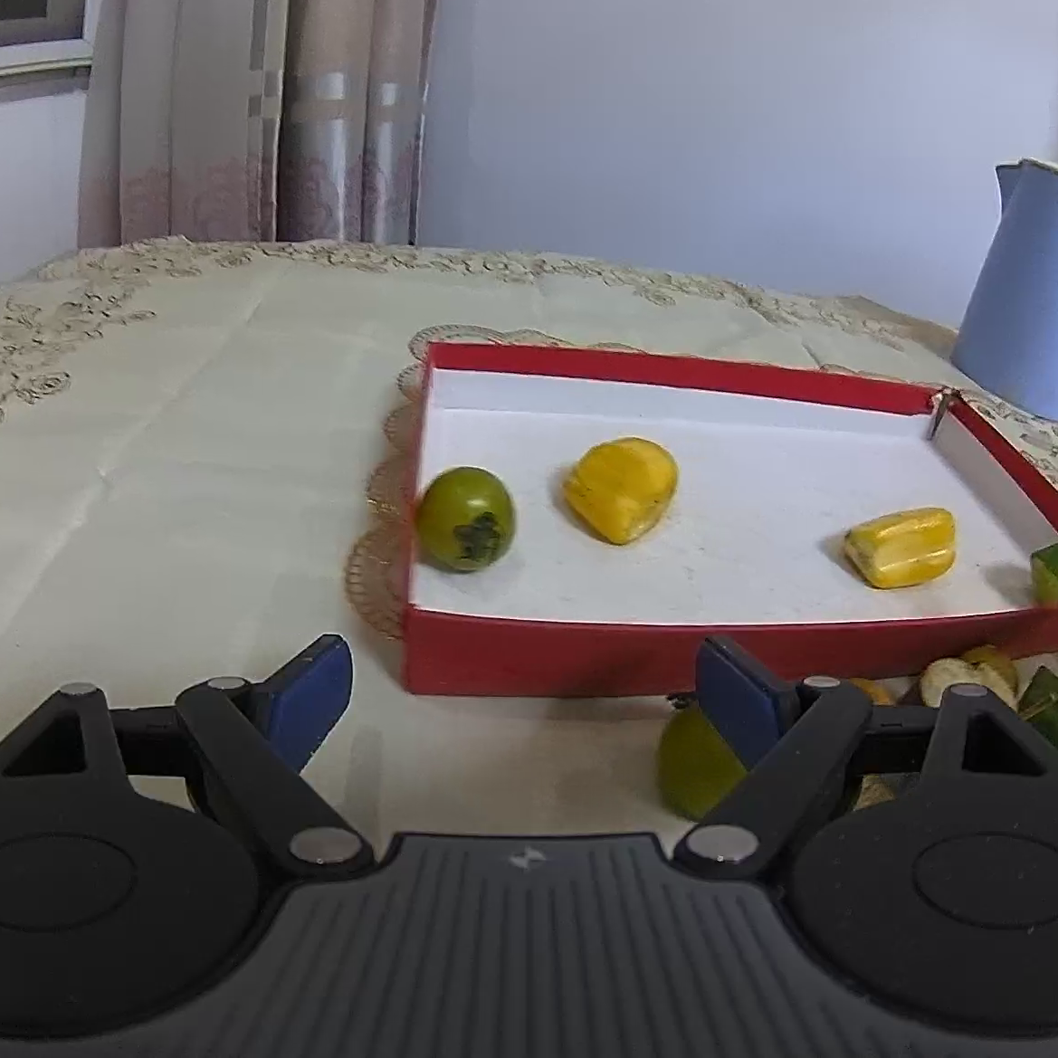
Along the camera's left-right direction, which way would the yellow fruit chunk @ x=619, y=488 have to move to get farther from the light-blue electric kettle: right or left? left
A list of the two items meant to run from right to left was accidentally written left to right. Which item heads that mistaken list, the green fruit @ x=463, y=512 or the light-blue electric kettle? the green fruit
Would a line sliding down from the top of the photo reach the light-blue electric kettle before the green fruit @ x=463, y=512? yes
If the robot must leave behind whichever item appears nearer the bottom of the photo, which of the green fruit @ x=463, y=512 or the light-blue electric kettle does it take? the light-blue electric kettle
